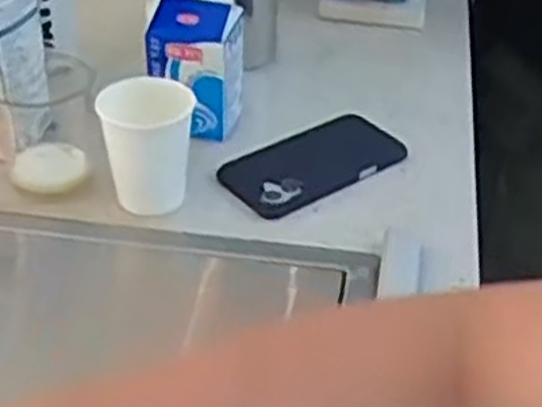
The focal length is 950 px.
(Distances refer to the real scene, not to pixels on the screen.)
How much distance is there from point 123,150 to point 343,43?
340 millimetres

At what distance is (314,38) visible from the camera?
0.977 meters

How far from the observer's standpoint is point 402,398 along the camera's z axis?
1.188ft

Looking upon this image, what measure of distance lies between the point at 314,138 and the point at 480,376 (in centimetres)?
49.8

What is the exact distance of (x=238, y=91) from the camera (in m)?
0.835

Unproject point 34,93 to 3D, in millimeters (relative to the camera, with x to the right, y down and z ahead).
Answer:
(-197, -91, 793)

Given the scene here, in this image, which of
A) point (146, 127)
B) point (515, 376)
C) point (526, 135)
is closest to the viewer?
point (515, 376)

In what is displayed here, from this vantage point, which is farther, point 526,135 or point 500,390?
point 526,135

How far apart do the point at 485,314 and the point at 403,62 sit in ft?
2.098

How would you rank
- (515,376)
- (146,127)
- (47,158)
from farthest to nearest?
1. (47,158)
2. (146,127)
3. (515,376)

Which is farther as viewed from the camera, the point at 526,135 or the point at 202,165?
the point at 526,135

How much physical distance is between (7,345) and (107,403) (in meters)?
0.556

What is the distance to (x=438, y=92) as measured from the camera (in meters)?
0.915

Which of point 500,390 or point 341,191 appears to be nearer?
point 500,390

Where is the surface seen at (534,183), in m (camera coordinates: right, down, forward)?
(0.315, -0.024, 1.120)

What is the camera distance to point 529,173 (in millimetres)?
1111

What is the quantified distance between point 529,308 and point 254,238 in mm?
401

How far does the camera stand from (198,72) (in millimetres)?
809

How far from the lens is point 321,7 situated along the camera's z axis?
3.345ft

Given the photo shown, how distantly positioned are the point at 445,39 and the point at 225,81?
31.4cm

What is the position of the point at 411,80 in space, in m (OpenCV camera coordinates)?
(0.139, -0.122, 0.930)

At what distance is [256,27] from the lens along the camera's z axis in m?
0.947

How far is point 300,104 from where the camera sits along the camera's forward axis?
92.5cm
